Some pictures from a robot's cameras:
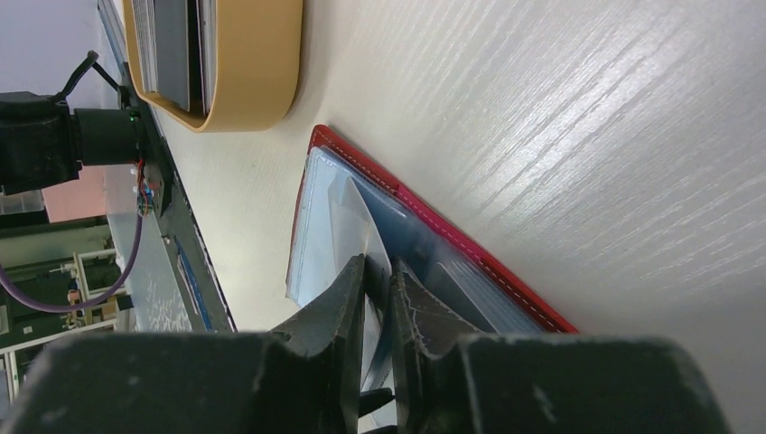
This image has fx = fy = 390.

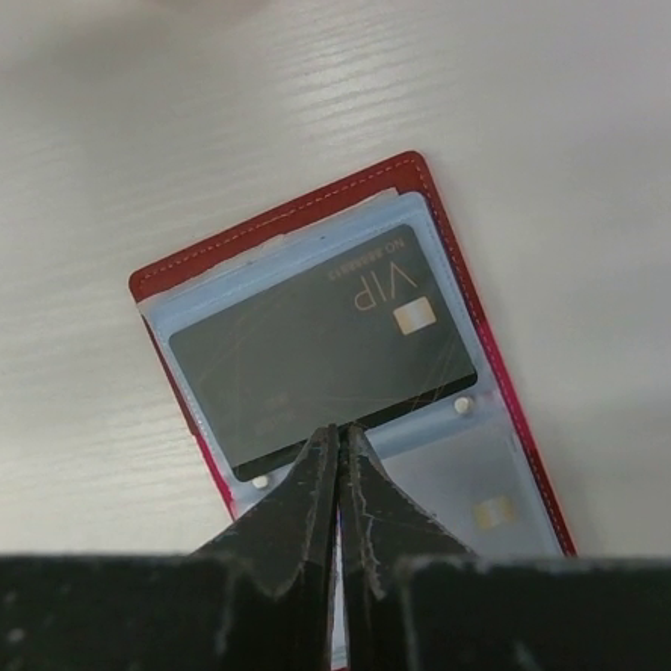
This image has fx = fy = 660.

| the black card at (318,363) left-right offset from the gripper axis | 0.7 centimetres to the left. |
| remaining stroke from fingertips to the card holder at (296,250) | 7.5 centimetres. |
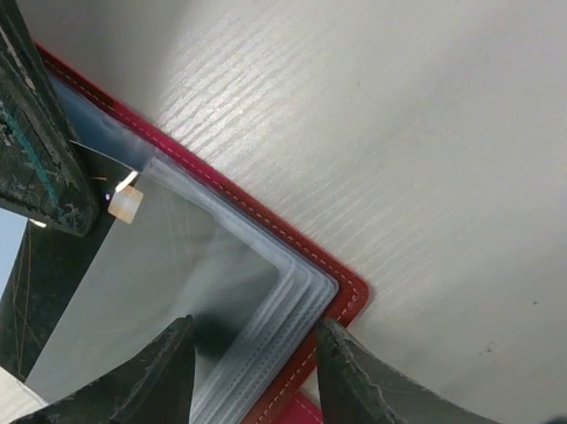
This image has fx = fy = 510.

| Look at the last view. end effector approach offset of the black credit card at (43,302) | 1.5 centimetres. |
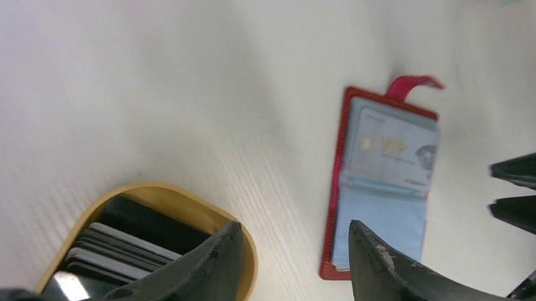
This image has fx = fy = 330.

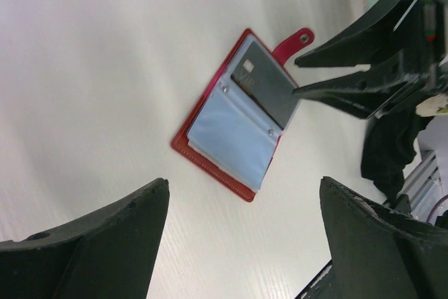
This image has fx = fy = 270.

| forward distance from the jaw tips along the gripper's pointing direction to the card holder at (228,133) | 9.5 centimetres. |
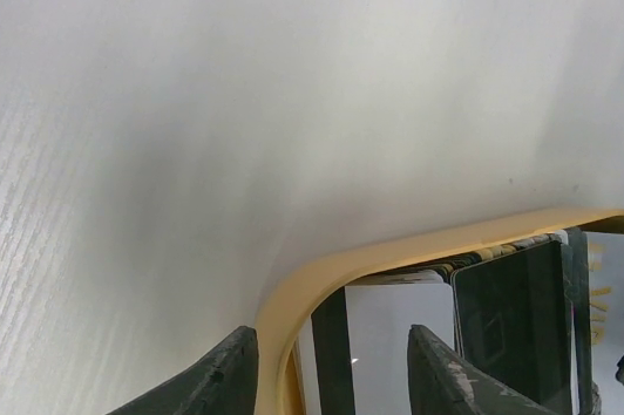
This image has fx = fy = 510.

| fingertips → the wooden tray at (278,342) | 2.0 centimetres. |
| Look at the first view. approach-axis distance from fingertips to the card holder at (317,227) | 3.2 centimetres. |
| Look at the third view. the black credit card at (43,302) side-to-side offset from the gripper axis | 7.0 centimetres to the left. |
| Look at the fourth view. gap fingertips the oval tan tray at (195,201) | 9.7 centimetres. |
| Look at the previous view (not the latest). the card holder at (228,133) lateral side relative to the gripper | Left. |
